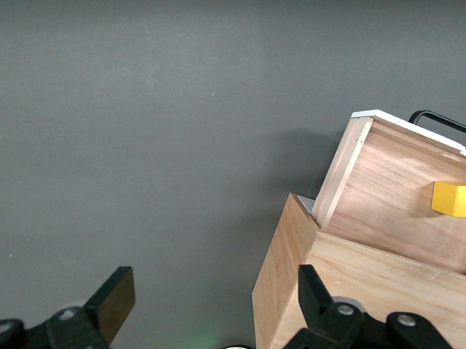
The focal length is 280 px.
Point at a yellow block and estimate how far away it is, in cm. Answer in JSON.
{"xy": [448, 198], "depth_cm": 43.8}
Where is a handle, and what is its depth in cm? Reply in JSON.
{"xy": [429, 114], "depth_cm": 42.8}
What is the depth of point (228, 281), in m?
0.648
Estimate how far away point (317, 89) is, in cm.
54.9
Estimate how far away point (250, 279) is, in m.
0.646
